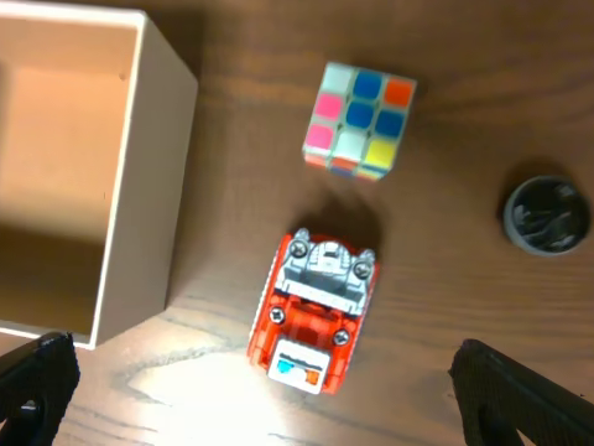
As seen in the photo, from the gripper the truck is off to the right.
Shifting the truck at pixel (316, 309) onto where the cube at pixel (359, 120) is means going, along the camera's axes, 3 centimeters to the right, 11 centimeters up and 1 centimeter forward.
